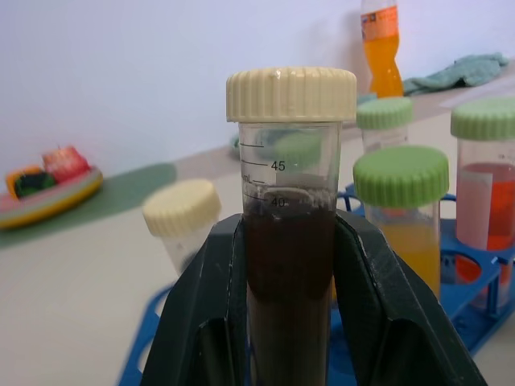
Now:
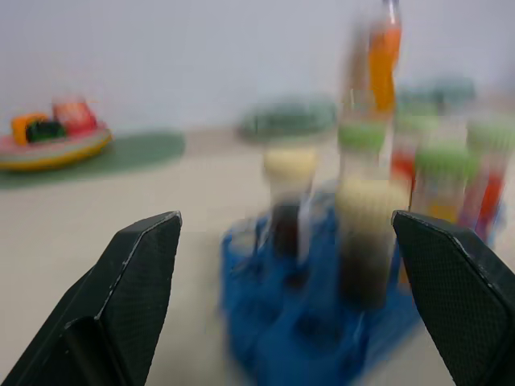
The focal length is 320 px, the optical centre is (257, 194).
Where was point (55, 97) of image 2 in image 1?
[45, 149]
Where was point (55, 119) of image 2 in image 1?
[45, 169]
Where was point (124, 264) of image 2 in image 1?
on the gripper
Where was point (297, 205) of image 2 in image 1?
hidden
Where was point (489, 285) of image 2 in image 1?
on the gripper
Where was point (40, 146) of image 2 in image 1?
[27, 200]
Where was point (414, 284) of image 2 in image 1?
on the gripper
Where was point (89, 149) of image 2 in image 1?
[77, 195]
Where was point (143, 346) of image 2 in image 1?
on the gripper
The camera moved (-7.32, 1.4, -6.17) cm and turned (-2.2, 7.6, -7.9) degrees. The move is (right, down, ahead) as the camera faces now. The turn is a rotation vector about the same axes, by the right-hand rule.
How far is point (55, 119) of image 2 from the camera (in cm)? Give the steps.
Same point in image 1: (45, 169)
Lens distortion: small
Corrected for the turn = (45, 169) rotated by (2.2, -7.6, 7.9) degrees = (-17, 118)
Disparity in x = -17 - 55 = -72 px
Pixels from centre = -17 - 257 = -274 px
Depth = (focal length × move right - pixels from centre × move ahead) / disparity = (320 × (-7.32) - (-274) × (-6.17)) / (-72) = (-2342.4 - 1690.58) / (-72) = -4032.98 / (-72) = 56.0 cm
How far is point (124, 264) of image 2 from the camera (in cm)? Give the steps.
Same point in image 1: it moves with the camera, so can't triangulate
Depth by eye ≈ 6.6 cm
